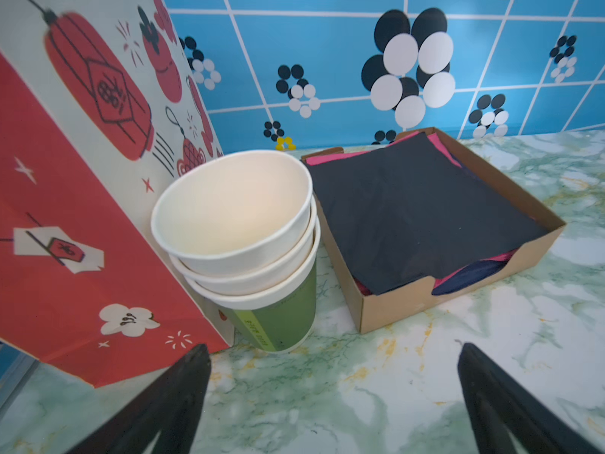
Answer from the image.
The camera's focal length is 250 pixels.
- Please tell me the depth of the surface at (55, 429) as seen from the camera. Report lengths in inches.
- In camera coordinates, the surface at (55, 429) has a depth of 8.8 inches.
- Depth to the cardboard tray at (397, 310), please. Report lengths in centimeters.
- The z-distance from the camera to the cardboard tray at (397, 310) is 21.7 centimeters.
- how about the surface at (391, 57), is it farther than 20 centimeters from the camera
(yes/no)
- Yes.
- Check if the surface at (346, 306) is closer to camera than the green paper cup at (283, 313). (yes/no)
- No.
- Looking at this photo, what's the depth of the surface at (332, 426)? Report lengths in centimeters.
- Seen from the camera, the surface at (332, 426) lies at a depth of 19.2 centimeters.
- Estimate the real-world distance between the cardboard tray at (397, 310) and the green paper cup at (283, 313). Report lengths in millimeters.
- As the crow flies, the cardboard tray at (397, 310) to the green paper cup at (283, 313) is 105 millimeters.
